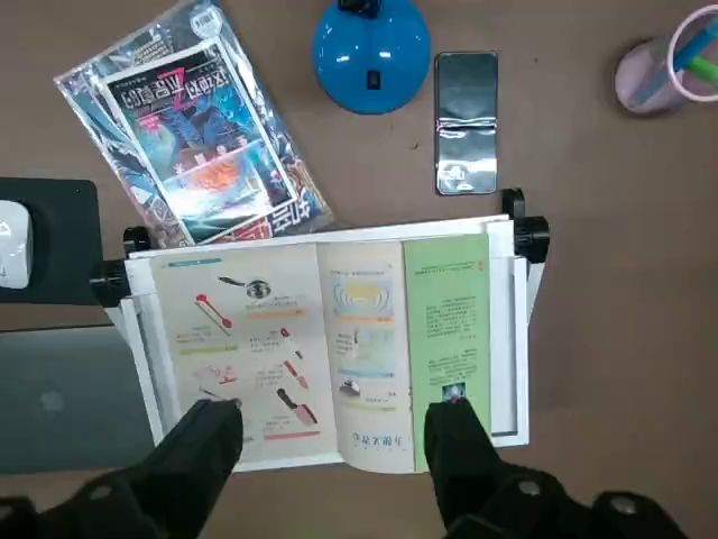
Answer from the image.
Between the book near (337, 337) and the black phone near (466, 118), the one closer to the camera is the book.
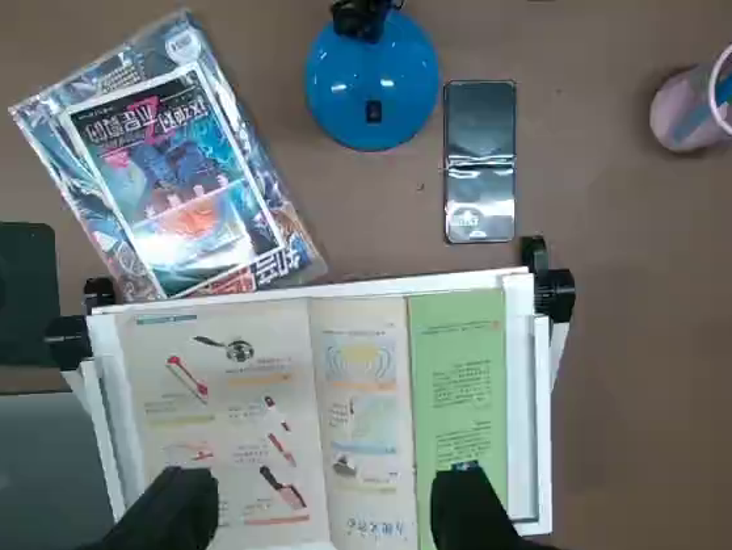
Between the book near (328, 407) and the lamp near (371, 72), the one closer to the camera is the book.
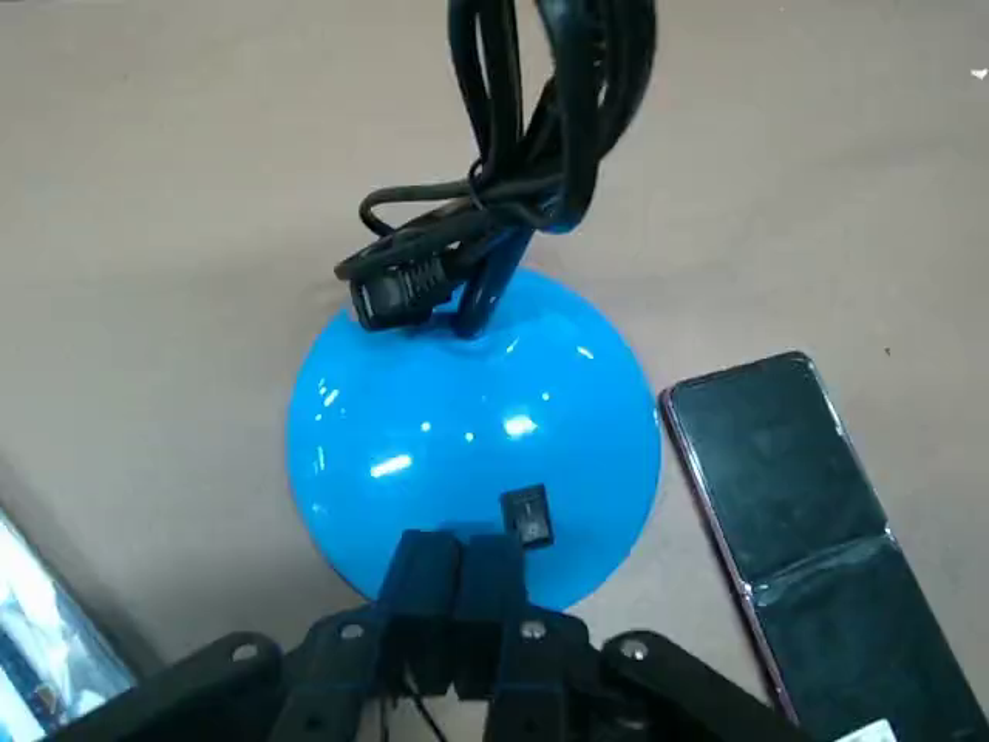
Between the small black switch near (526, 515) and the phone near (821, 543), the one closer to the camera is the small black switch.
